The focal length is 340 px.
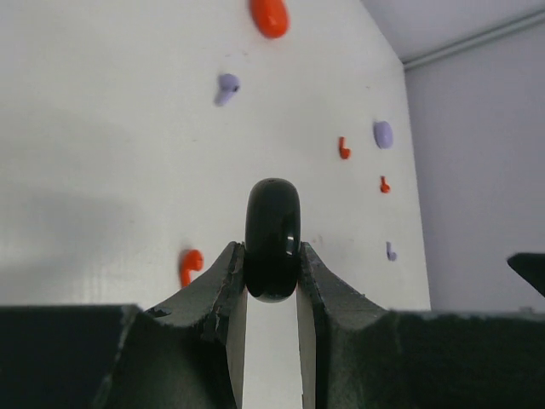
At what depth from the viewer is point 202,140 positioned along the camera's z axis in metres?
0.262

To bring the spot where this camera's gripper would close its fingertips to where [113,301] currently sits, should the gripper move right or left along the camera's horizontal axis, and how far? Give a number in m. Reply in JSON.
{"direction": "left", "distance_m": 0.092}

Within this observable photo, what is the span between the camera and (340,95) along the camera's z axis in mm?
494

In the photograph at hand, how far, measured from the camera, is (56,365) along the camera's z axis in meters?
0.031

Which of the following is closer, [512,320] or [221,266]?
[512,320]

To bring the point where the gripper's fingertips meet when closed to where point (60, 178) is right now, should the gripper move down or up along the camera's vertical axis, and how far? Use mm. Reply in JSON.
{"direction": "up", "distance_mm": 34}

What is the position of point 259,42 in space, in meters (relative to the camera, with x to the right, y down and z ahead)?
(-0.014, -0.171, 0.344)

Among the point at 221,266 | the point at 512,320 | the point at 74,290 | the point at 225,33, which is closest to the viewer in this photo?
the point at 512,320

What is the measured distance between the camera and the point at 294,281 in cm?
12.0

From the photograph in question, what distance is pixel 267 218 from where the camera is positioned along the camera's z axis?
11.6cm

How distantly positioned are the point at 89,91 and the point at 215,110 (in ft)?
0.342

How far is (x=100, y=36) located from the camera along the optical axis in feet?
0.672

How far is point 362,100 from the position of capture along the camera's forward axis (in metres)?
0.570

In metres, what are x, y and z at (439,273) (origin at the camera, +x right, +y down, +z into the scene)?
(0.398, 0.157, 0.790)

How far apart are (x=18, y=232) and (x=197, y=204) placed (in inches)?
4.46

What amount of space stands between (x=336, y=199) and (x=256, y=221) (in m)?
0.334

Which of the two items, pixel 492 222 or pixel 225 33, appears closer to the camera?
pixel 225 33

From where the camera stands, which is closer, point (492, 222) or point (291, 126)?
point (291, 126)

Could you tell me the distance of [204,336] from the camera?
5.4 cm

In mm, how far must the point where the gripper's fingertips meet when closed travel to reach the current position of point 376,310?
80

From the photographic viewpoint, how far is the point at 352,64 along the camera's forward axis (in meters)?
0.551

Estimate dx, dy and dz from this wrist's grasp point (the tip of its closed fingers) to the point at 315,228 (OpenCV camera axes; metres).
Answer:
(0.049, 0.006, 0.236)

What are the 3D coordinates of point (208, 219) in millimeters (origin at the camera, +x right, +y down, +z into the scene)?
(-50, 9, 256)

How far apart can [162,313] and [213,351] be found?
0.017 meters

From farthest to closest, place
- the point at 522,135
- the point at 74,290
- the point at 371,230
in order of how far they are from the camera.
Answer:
the point at 522,135 → the point at 371,230 → the point at 74,290

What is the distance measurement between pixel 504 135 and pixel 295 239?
0.825 meters

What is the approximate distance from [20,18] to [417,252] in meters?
0.731
